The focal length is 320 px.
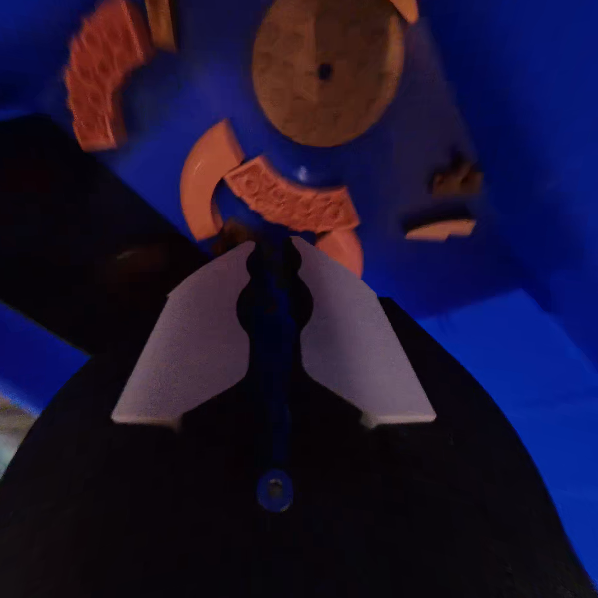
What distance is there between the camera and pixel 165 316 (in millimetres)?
86

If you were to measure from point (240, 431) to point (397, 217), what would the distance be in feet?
0.338

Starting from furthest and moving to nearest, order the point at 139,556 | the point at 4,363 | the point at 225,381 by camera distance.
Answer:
the point at 4,363, the point at 225,381, the point at 139,556

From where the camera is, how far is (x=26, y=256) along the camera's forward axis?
0.094 meters

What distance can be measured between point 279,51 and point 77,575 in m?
0.129

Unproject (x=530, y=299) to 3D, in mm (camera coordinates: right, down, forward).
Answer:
(100, -1, 149)

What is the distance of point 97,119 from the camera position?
0.361 feet

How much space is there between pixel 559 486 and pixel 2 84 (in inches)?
8.73

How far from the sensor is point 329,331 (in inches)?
3.32

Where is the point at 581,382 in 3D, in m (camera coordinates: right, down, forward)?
(0.099, 0.028, 0.124)

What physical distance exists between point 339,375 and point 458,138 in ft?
0.308

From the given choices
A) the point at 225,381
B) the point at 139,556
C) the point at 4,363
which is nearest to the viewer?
the point at 139,556

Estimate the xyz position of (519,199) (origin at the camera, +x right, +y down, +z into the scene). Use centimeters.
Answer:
(6.6, -3.1, 9.9)

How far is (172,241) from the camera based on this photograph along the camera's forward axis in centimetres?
14.6

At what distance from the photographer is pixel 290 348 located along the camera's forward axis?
0.538 feet

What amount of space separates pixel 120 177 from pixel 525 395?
0.188 m

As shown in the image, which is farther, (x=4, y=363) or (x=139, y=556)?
(x=4, y=363)

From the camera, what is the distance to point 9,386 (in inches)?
7.35

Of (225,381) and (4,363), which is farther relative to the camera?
(4,363)

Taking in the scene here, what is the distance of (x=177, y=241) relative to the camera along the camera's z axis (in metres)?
0.148

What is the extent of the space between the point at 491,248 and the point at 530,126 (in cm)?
7.9

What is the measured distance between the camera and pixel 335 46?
0.094 meters
